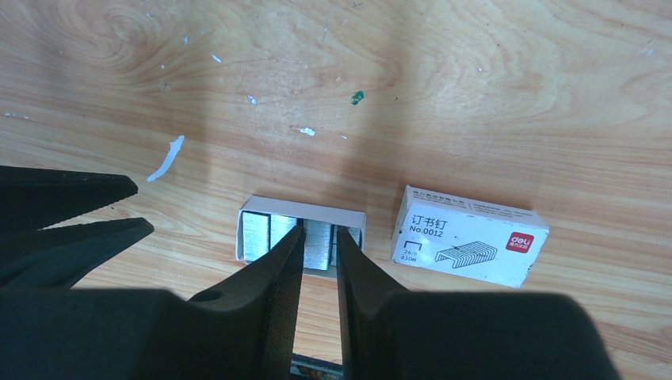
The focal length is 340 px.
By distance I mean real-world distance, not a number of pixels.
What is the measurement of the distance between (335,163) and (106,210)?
12.8 cm

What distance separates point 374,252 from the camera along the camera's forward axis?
164mm

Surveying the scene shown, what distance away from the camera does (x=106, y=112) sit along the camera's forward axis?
15.6cm

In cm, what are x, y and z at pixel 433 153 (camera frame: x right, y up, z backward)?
(4.1, 1.4, -13.9)

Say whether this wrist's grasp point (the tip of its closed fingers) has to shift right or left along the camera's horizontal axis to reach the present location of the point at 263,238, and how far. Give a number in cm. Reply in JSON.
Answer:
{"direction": "left", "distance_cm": 2.5}

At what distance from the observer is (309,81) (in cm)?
13.5

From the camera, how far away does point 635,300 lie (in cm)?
15.2

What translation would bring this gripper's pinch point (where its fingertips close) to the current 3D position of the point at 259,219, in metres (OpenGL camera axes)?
(-0.027, 0.005, -0.002)

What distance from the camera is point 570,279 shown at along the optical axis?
0.502ft

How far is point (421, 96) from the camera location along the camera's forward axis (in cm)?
13.1

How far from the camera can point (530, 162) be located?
0.134m

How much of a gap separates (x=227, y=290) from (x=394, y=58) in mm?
99

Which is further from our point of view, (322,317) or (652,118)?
(322,317)

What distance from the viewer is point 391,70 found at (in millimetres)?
128

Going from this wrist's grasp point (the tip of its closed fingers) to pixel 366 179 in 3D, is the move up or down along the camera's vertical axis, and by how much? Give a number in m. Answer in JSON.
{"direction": "up", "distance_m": 0.023}

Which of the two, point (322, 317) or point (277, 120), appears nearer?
point (277, 120)

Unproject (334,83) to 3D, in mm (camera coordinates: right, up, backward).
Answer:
(1, 41, -134)

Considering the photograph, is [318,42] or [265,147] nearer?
[318,42]

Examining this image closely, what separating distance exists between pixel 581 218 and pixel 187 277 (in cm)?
19.6

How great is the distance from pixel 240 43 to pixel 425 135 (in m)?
0.082

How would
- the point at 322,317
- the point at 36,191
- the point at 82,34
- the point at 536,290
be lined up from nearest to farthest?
1. the point at 36,191
2. the point at 82,34
3. the point at 536,290
4. the point at 322,317

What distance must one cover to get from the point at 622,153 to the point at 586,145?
1.4 cm

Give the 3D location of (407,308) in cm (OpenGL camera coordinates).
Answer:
(0.7, -1.2, -3.3)

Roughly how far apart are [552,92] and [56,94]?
0.690ft

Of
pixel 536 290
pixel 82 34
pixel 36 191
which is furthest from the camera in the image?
pixel 536 290

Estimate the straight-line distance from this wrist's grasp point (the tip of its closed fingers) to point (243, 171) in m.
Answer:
0.045

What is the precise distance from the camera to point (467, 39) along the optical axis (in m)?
0.120
